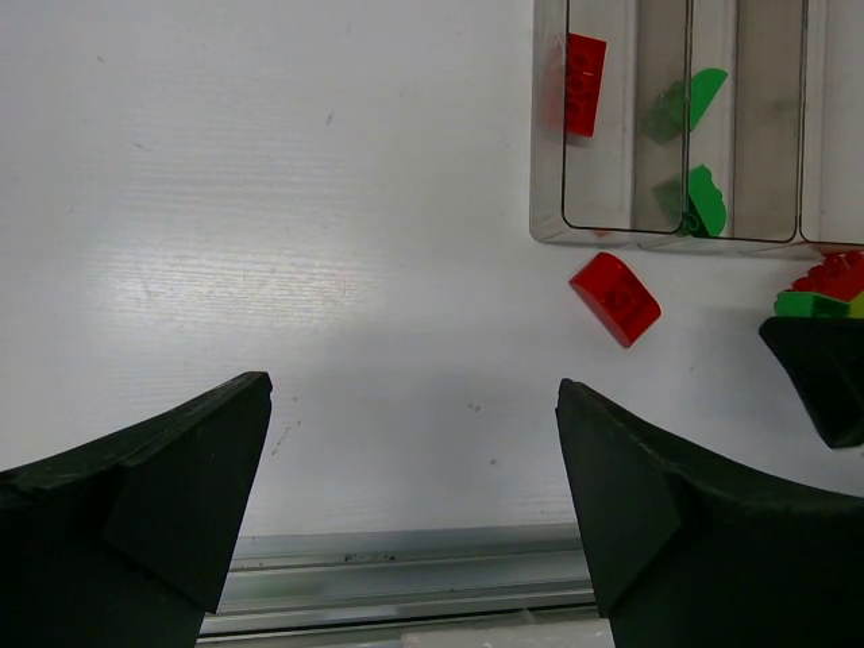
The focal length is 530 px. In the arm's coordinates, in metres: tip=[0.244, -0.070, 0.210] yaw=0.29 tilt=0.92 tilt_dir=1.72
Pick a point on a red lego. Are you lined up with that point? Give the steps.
Red lego: pixel (608, 284)
Where the gripper would land if lowered straight down: (369, 362)
Error right in the image: about 0.154 m
Error up in the image: about 0.052 m
Image right, in the arm's axes = (cos(yaw), sin(yaw)) = (cos(0.29), sin(0.29)) = (0.958, 0.286)
Image up, in the arm's axes = (-sin(yaw), cos(yaw)) = (-0.286, 0.958)
Move = error right * image right + error up * image up = 0.154 * (0.958, 0.286) + 0.052 * (-0.286, 0.958) = (0.133, 0.094) m
Goal = tip + move = (0.244, -0.070) + (0.133, 0.094) = (0.377, 0.024) m
Distance to move = sqrt(0.133^2 + 0.094^2) = 0.163 m
Lined up (within 0.02 m)? 0.163 >= 0.02, so no
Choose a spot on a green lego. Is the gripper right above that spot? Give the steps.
Green lego: pixel (793, 304)
Where the gripper would land if lowered straight down: (369, 362)
Error right in the image: about 0.302 m
Error up in the image: about 0.042 m
Image right, in the arm's axes = (cos(yaw), sin(yaw)) = (cos(0.29), sin(0.29)) = (0.958, 0.286)
Image up, in the arm's axes = (-sin(yaw), cos(yaw)) = (-0.286, 0.958)
Move = error right * image right + error up * image up = 0.302 * (0.958, 0.286) + 0.042 * (-0.286, 0.958) = (0.277, 0.127) m
Goal = tip + move = (0.244, -0.070) + (0.277, 0.127) = (0.521, 0.057) m
Distance to move = sqrt(0.277^2 + 0.127^2) = 0.305 m
Lined up (within 0.02 m)? 0.305 >= 0.02, so no
